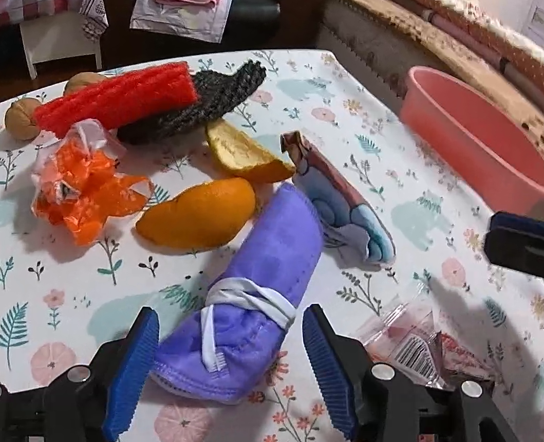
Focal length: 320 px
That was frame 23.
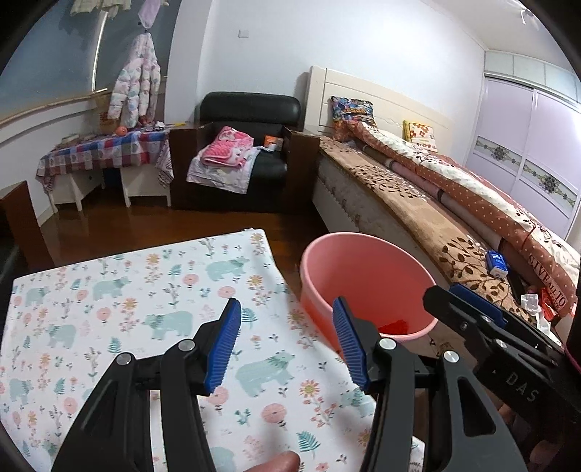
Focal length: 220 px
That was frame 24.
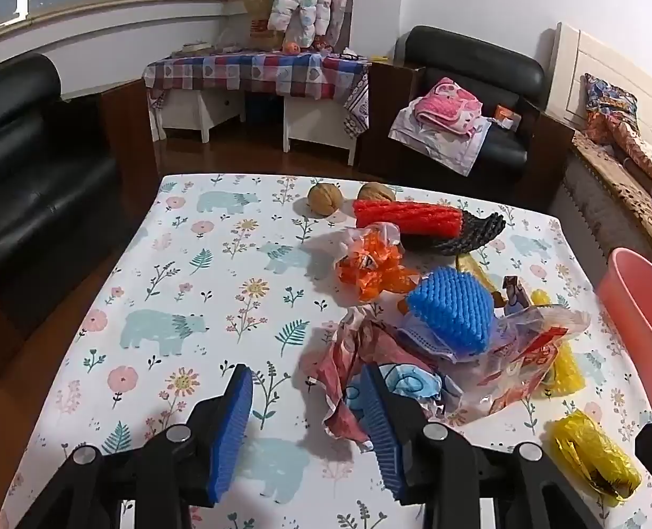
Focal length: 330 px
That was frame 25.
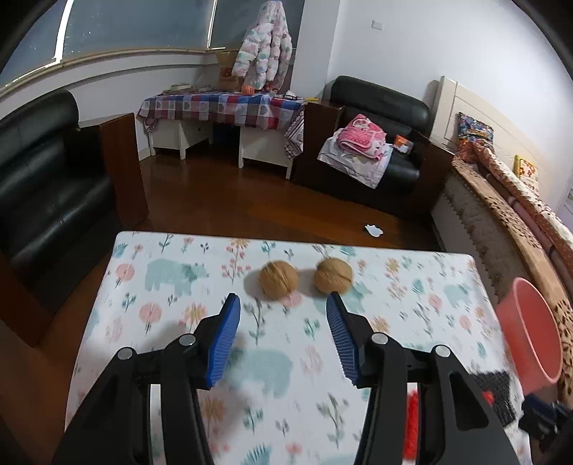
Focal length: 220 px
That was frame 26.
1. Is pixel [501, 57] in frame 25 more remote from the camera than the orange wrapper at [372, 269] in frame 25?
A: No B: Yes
B
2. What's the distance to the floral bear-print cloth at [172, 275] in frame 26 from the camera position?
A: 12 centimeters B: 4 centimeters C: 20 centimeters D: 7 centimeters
C
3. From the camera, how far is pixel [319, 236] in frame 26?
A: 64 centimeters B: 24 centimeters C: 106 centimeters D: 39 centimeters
C
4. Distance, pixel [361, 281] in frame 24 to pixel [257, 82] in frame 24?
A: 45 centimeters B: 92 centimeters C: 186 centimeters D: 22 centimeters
C
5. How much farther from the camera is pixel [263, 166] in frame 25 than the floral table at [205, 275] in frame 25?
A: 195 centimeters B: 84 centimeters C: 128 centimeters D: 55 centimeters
C
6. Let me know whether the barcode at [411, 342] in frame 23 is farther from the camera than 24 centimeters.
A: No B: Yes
A
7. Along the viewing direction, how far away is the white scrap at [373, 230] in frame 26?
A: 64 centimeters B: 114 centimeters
B
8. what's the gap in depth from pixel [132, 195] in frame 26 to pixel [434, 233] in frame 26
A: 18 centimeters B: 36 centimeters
B
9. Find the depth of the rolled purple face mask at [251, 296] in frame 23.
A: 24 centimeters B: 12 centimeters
B
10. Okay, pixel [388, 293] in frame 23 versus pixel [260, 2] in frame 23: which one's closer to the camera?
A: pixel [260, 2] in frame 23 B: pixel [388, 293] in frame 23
B
